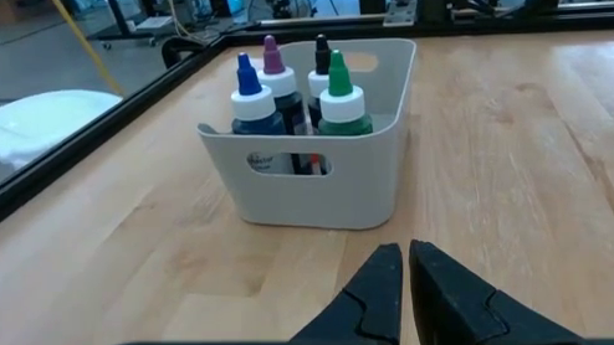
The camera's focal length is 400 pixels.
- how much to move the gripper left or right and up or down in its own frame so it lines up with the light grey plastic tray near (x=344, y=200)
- Left 2.3cm, then down 4.9cm
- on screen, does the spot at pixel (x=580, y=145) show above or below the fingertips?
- Above
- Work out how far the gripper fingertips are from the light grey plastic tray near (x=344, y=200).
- About 16.4cm
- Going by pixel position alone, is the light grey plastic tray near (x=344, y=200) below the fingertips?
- No
